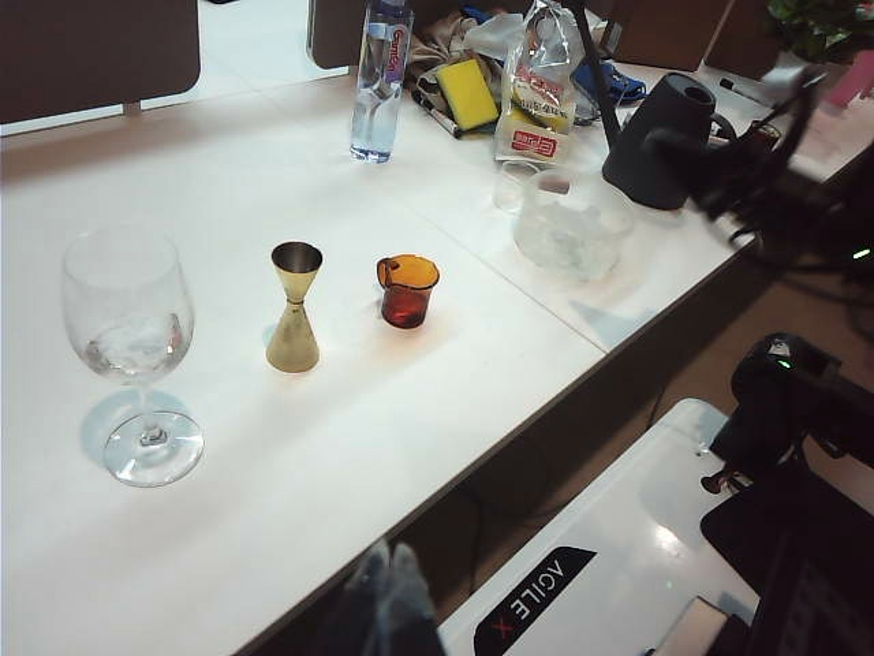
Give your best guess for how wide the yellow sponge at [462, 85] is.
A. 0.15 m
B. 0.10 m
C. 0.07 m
C
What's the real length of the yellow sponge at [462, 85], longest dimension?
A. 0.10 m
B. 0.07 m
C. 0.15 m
A
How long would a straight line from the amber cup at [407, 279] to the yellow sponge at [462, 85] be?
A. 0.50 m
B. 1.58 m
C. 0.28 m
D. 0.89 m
A
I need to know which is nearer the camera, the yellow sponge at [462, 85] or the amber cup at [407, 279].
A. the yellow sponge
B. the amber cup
B
